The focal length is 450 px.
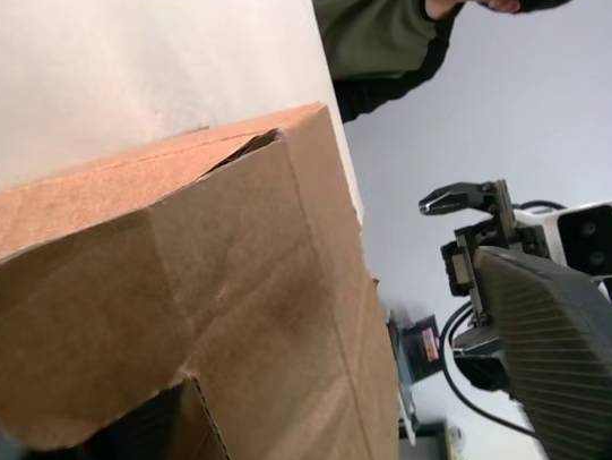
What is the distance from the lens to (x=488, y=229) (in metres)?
0.287

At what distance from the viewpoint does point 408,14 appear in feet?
2.872

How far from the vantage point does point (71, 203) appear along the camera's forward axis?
0.103 metres

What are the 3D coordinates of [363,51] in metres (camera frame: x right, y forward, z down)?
(0.117, 0.898, -0.361)

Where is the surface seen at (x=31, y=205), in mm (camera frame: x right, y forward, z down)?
(-71, 112, -6)

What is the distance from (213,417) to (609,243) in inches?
10.51

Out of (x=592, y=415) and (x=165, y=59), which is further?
(x=165, y=59)

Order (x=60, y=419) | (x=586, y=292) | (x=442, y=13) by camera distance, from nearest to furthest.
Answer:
1. (x=60, y=419)
2. (x=586, y=292)
3. (x=442, y=13)

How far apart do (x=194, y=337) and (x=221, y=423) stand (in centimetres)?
1.6

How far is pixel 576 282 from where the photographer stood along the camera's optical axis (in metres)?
0.074

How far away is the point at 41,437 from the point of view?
4.8 centimetres

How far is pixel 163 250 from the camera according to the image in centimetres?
6.3

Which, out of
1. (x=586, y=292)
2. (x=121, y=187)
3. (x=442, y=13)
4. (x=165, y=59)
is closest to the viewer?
(x=586, y=292)

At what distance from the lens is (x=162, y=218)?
63 millimetres

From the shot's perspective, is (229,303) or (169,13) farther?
(169,13)

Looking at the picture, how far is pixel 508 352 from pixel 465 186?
0.175 metres

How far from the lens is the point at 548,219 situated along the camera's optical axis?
0.272 metres

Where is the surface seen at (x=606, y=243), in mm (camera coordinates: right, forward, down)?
(174, 257, 8)

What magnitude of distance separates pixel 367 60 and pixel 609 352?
0.922m

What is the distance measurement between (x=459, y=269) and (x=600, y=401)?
0.745 feet

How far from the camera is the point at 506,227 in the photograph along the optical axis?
275 mm

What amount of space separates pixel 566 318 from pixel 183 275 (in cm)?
5.9

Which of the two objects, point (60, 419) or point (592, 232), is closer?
point (60, 419)
